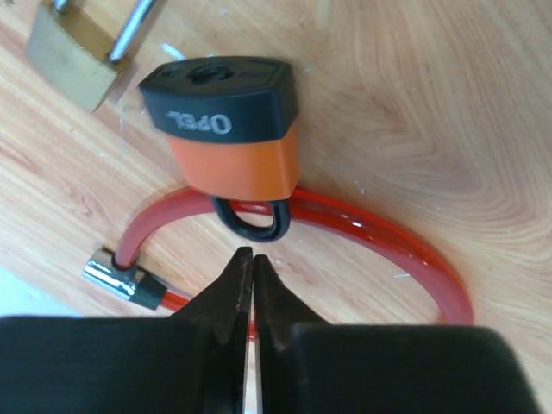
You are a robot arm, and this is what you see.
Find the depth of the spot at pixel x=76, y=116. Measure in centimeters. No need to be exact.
about 16 centimeters
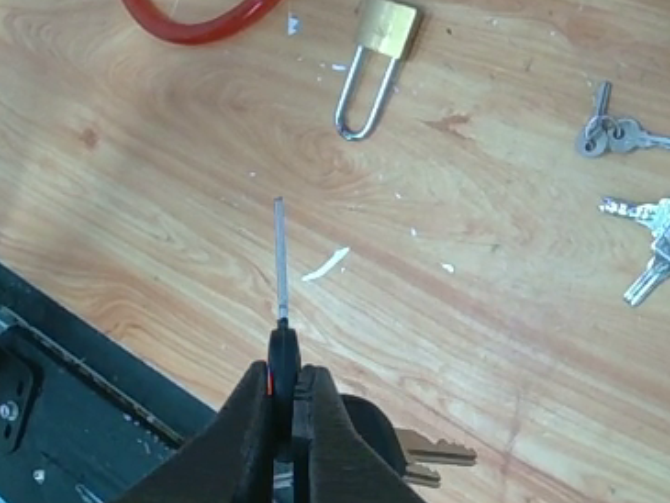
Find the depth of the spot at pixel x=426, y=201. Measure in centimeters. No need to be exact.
about 40 centimeters
